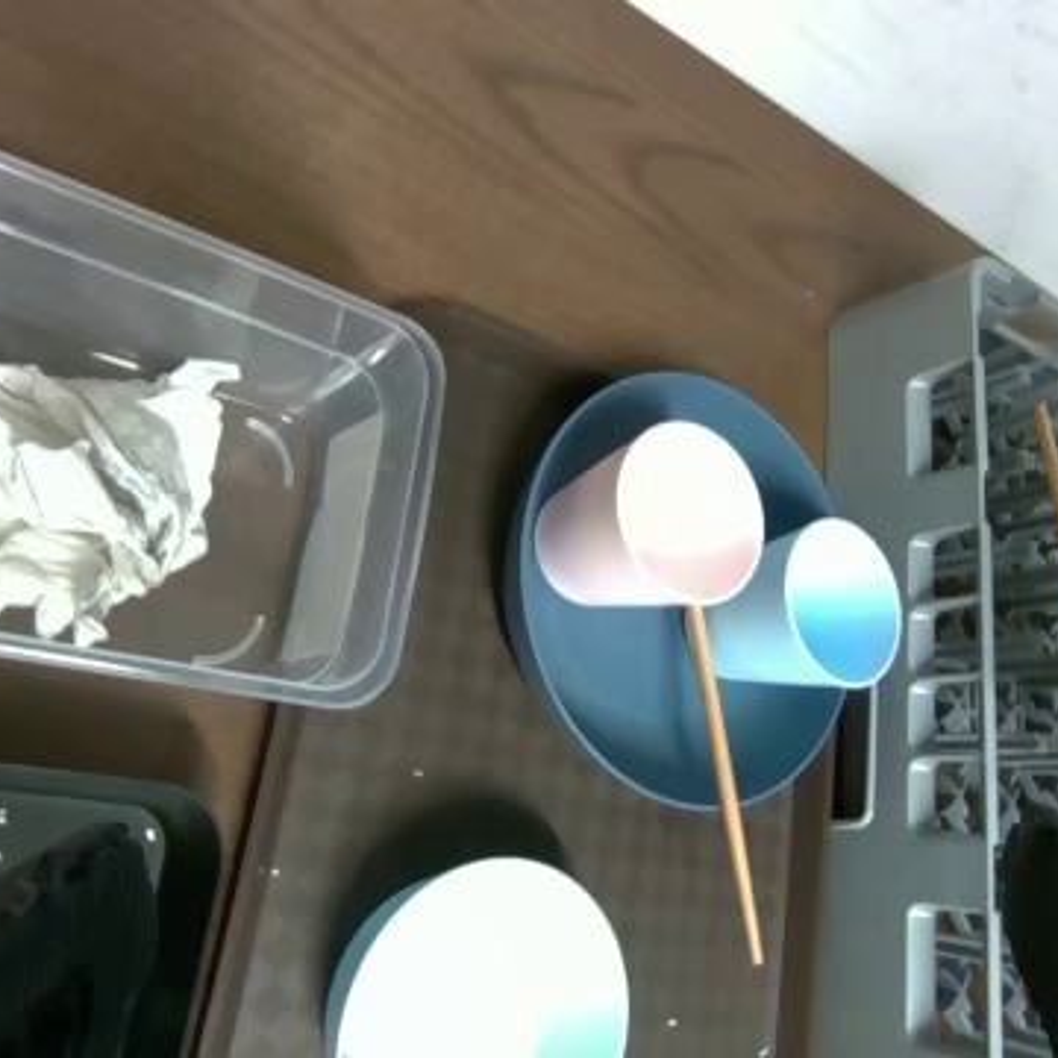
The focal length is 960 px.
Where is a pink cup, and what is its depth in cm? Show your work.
Location: (653, 527)
Edges: (649, 430), (649, 603)
Size in pixels = 603 - 430 = 173 px
Real size ≈ 6.9 cm
Depth = focal length × real size / size in pixels = 960 × 6.9 / 173 = 38.3 cm
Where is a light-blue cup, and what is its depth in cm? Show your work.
Location: (789, 615)
Edges: (805, 527), (805, 683)
Size in pixels = 683 - 527 = 156 px
Real size ≈ 6.9 cm
Depth = focal length × real size / size in pixels = 960 × 6.9 / 156 = 42.5 cm
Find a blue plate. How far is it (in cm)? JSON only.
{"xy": [606, 662], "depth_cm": 45.8}
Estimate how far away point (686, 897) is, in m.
0.46
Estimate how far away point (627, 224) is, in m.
0.53
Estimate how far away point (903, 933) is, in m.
0.47
